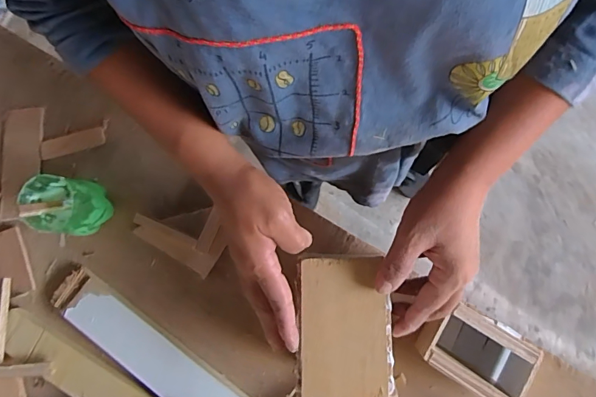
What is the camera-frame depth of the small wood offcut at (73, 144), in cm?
47.9
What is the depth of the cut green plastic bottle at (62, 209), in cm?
42.7
